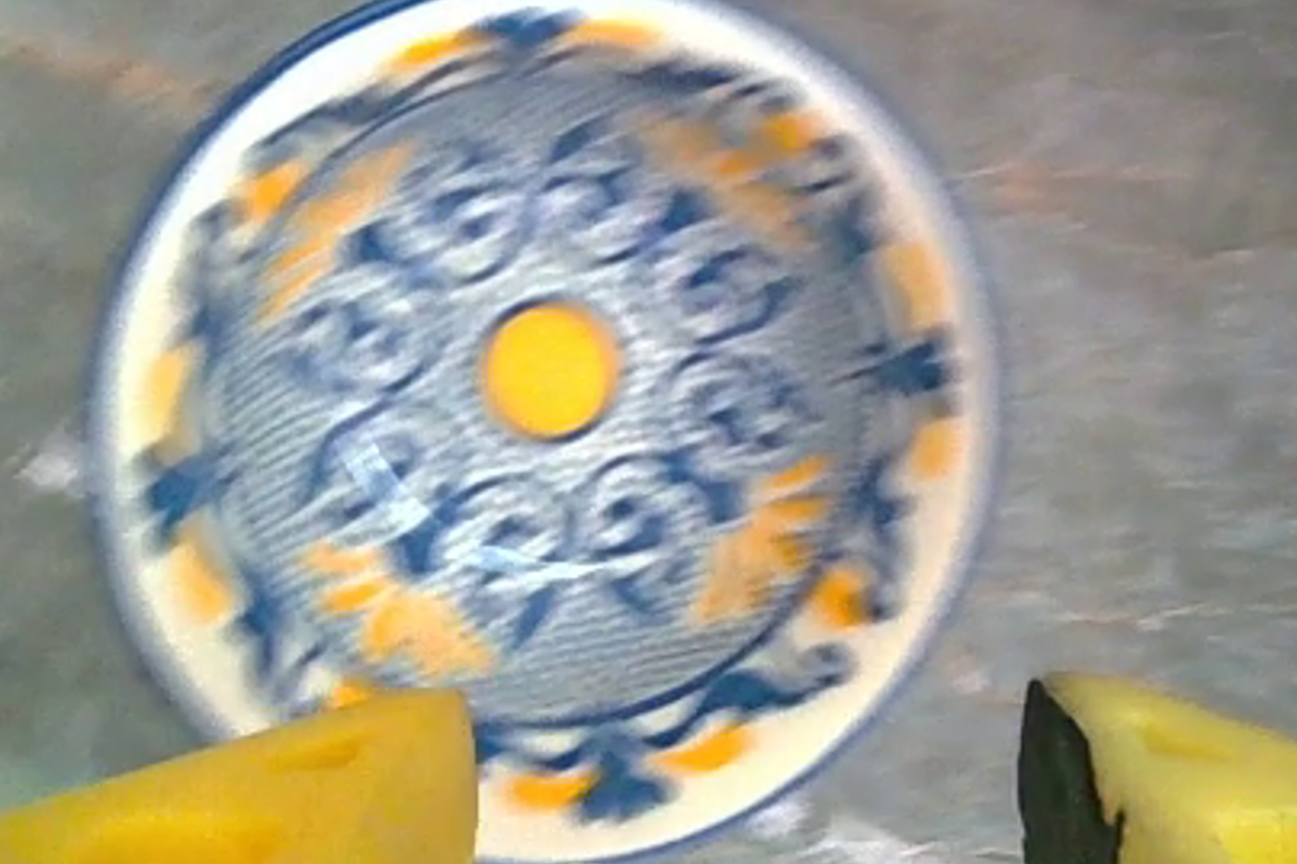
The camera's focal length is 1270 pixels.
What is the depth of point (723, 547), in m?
0.211
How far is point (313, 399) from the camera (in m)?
0.198
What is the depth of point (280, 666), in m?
0.173
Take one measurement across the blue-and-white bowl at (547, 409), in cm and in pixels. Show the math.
Physical size: about 12.0 cm
Opposite edges: (148, 210), (952, 598)
Size in the image = sqrt((952 - 148)^2 + (598 - 210)^2) = 893 px
